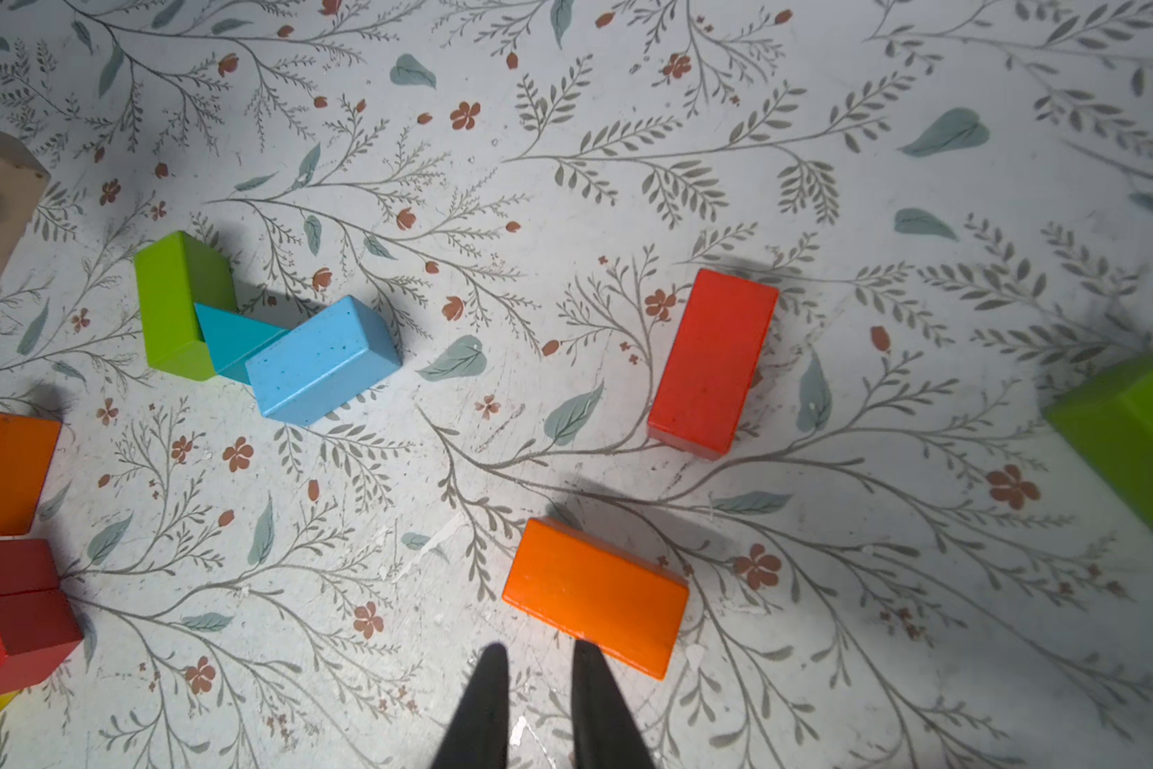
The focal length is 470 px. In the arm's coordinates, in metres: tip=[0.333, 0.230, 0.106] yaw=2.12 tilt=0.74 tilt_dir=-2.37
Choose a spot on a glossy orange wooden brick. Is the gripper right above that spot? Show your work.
Glossy orange wooden brick: pixel (594, 596)
Where the gripper would land: (586, 618)
Gap right in the picture ≈ 0.003 m
Gap up in the picture ≈ 0.006 m
Picture right, in the arm's axes = (cos(yaw), sin(yaw)) = (cos(2.12), sin(2.12)) = (-0.522, 0.853)
Picture up, in the arm's axes = (-sin(yaw), cos(yaw)) = (-0.853, -0.522)
Move = gap right × picture right + gap up × picture up = 0.003 × (-0.522, 0.853) + 0.006 × (-0.853, -0.522) = (-0.007, -0.001) m
Target = tip + move = (0.333, 0.230) + (-0.007, -0.001) = (0.326, 0.229) m
Length of the move = √((-0.007)² + (-0.001)²) = 0.007 m
Lined up (within 0.02 m)? 0.007 < 0.02, so yes
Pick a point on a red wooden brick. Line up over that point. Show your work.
Red wooden brick: pixel (713, 362)
Where the gripper would land: (586, 618)
Gap right in the picture ≈ 0.048 m
Gap up in the picture ≈ 0.082 m
Picture right, in the arm's axes = (cos(yaw), sin(yaw)) = (cos(2.12), sin(2.12)) = (-0.522, 0.853)
Picture up, in the arm's axes = (-sin(yaw), cos(yaw)) = (-0.853, -0.522)
Move = gap right × picture right + gap up × picture up = 0.048 × (-0.522, 0.853) + 0.082 × (-0.853, -0.522) = (-0.095, -0.002) m
Target = tip + move = (0.333, 0.230) + (-0.095, -0.002) = (0.238, 0.228) m
Length of the move = √((-0.095)² + (-0.002)²) = 0.095 m
Lined up to begin with (within 0.02 m)? 0.095 ≥ 0.02, so no
